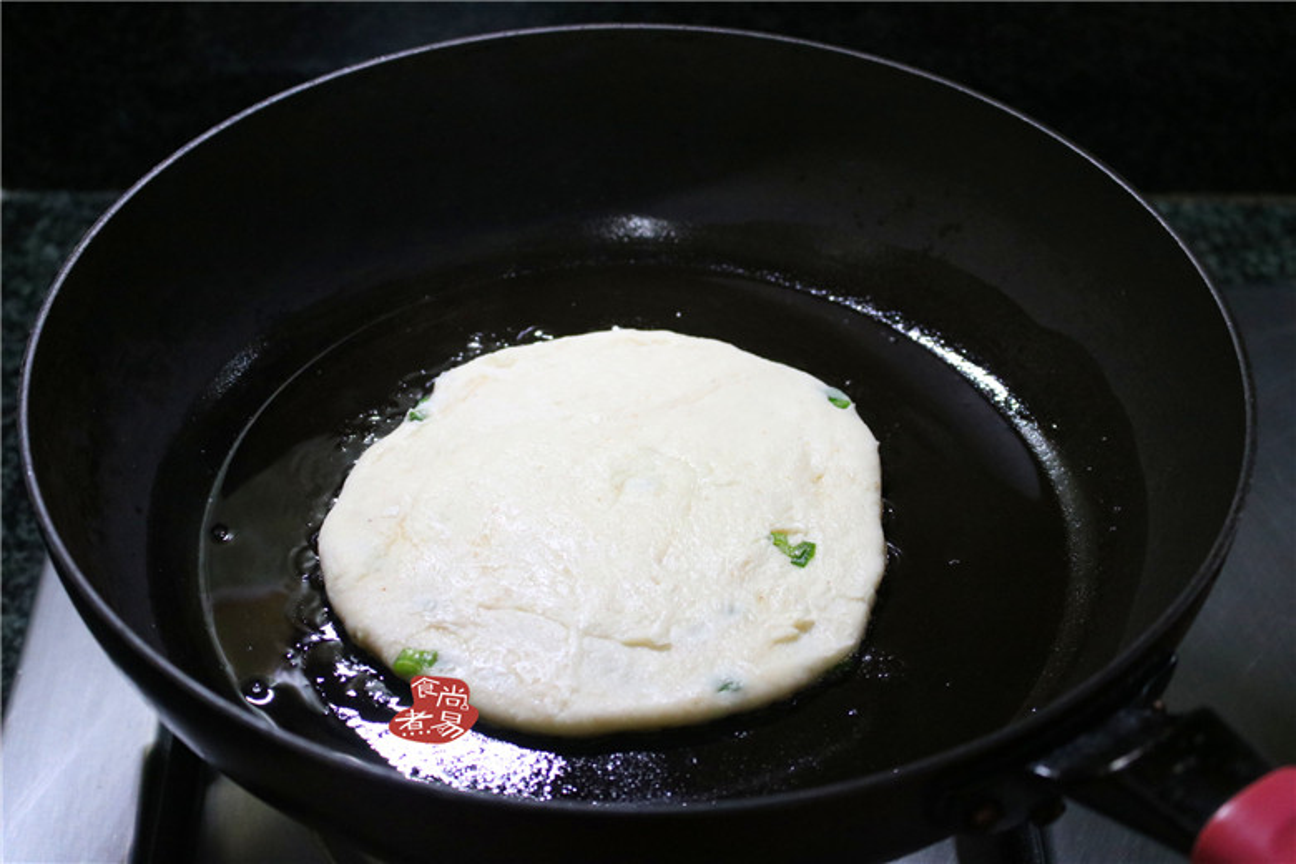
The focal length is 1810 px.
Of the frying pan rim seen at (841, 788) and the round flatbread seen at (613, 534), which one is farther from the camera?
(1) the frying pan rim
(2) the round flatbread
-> 2
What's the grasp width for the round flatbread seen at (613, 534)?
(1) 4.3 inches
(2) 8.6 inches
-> 1
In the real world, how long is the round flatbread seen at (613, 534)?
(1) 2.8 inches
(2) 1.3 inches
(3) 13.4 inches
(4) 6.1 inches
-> 4
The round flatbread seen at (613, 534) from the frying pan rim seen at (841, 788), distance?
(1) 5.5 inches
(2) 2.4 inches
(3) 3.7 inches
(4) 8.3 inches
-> 1
